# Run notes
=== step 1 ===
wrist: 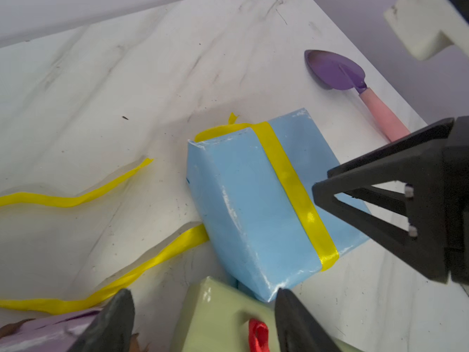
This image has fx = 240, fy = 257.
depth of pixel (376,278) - 30.8 centimeters.
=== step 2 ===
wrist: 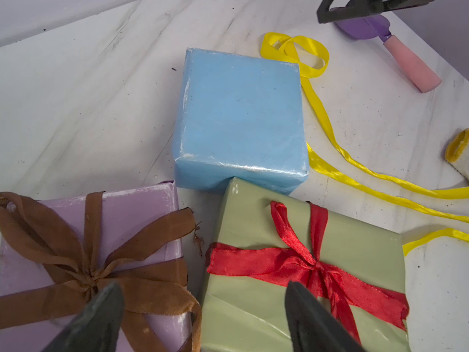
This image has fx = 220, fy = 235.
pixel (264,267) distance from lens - 19.8 centimeters.
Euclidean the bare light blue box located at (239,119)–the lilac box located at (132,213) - 13.0 centimeters.
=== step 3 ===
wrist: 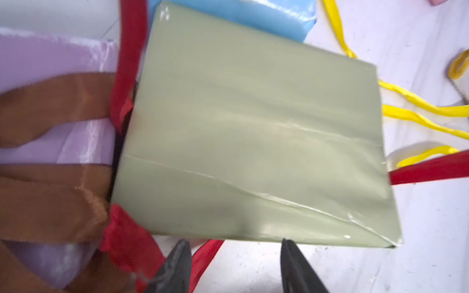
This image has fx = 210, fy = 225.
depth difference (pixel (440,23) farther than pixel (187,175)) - 18.0 centimeters.
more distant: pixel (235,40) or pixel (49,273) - Pixel (235,40).
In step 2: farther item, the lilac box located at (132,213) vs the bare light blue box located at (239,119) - The bare light blue box.
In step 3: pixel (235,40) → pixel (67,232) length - 13.0 centimeters.
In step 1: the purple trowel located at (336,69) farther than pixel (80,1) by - 8.4 centimeters.
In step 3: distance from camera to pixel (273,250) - 18.8 centimeters.
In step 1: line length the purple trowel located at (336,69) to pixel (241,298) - 35.4 centimeters.
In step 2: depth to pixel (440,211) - 33.6 centimeters.
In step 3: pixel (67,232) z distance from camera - 8.7 centimeters.
